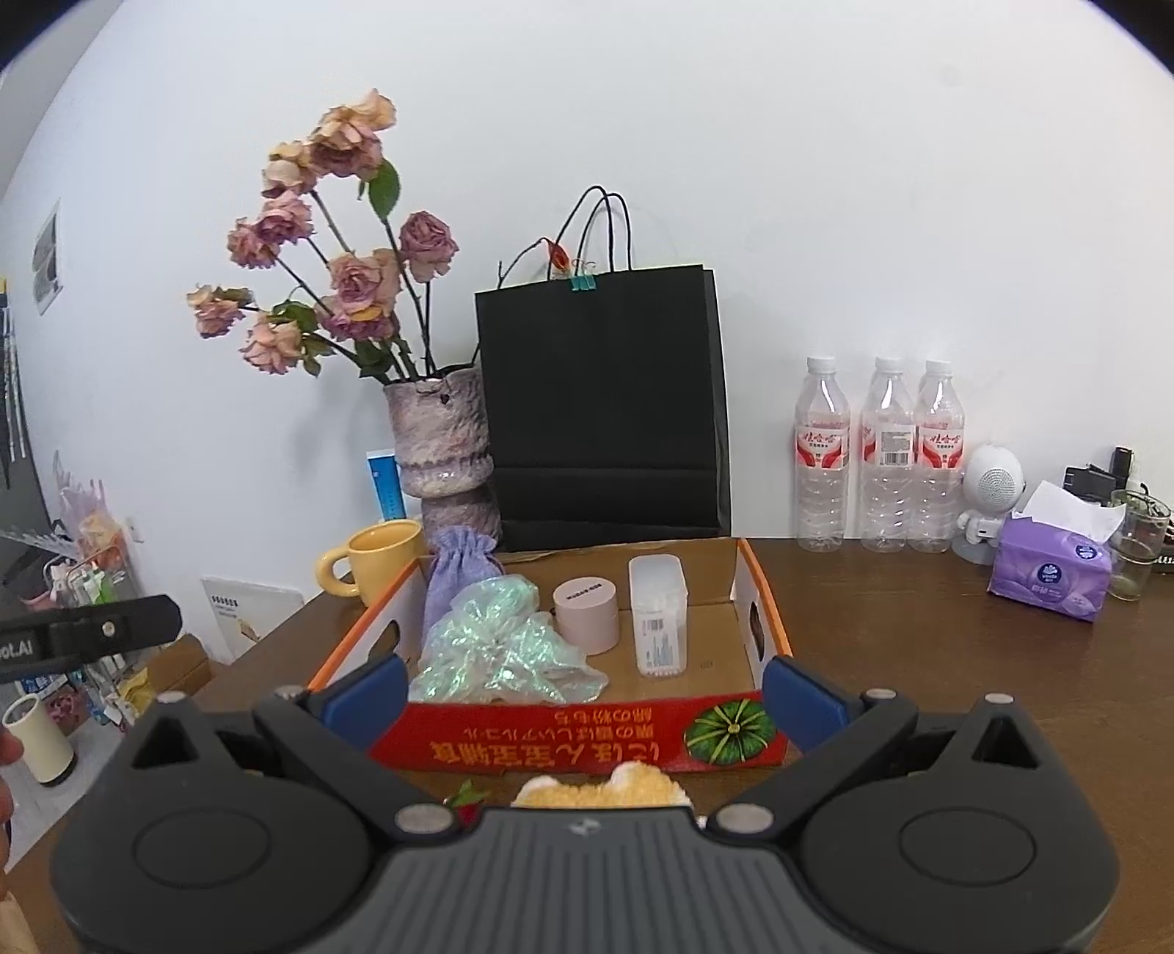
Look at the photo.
Q1. Give me the width of the white rectangular plastic container at pixel (659, 613), please.
A1. I'd put it at 4.2 centimeters.

Q2. Before I go further, how long is the white rectangular plastic container at pixel (659, 613)?
A2. Estimated 10.0 centimeters.

Q3. distance camera the white rectangular plastic container at pixel (659, 613)
A3. Approximately 40.6 centimeters.

Q4. How far are the shallow red-and-orange cardboard box at pixel (580, 742) and the white rectangular plastic container at pixel (659, 613) from each other?
A4. Straight line: 12.2 centimeters.

